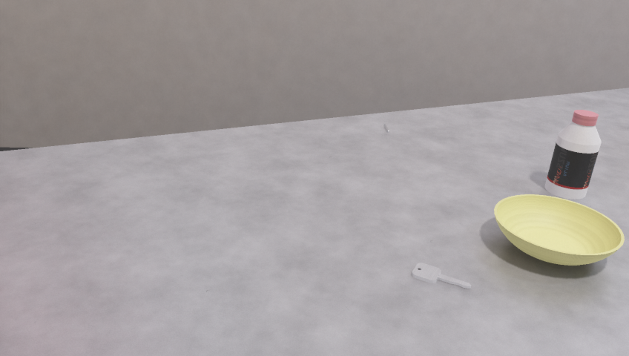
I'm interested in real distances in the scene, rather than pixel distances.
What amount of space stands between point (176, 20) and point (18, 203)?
2.323 meters

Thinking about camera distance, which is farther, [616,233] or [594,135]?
[594,135]

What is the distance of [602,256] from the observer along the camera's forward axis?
56.3 centimetres

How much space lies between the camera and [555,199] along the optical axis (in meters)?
0.672

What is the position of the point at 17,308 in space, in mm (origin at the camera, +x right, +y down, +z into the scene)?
(-266, 116, 489)

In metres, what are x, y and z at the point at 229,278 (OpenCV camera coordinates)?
(-0.085, 0.100, 0.545)

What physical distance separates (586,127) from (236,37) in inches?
93.13

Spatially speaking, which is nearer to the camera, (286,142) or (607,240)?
(607,240)

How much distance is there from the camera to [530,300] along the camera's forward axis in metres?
0.539

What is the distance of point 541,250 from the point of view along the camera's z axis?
0.568m

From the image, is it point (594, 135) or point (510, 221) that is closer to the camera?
point (510, 221)

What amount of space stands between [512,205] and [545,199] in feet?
0.144

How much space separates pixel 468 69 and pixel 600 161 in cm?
224.7

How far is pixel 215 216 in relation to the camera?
0.656m

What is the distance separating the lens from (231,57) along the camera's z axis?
2.900 meters

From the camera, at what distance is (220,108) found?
301.5cm

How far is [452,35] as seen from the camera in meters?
2.939
